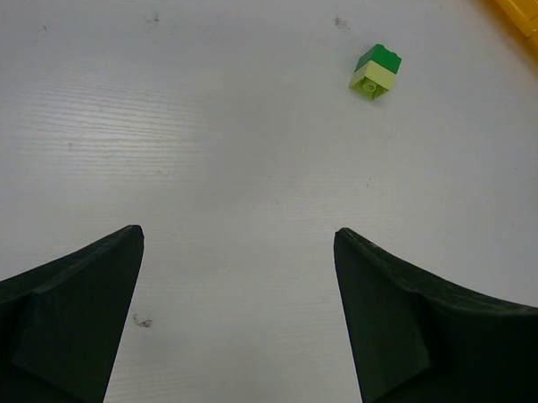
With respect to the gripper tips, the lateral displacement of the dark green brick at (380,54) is 13.4cm to the right.
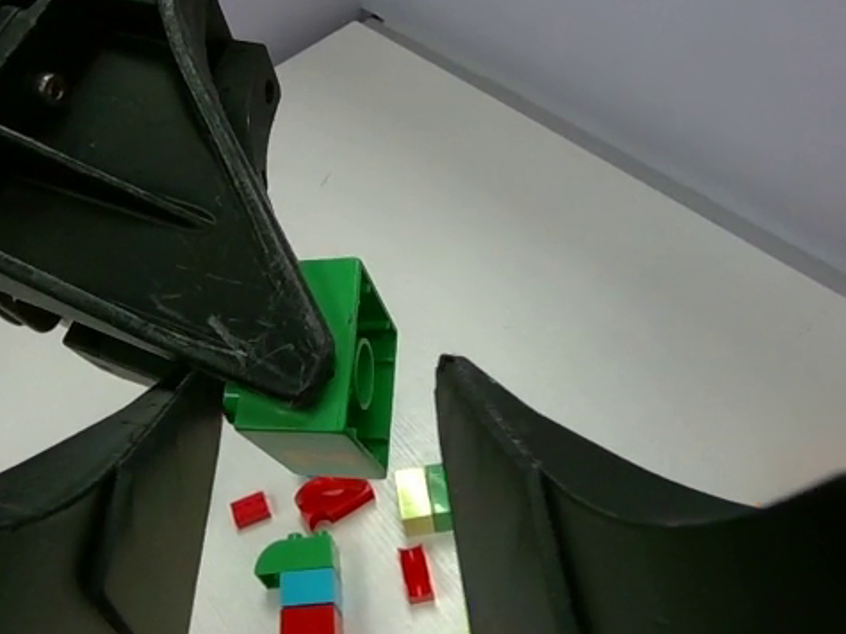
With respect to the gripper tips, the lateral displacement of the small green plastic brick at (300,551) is 1.6cm to the left.
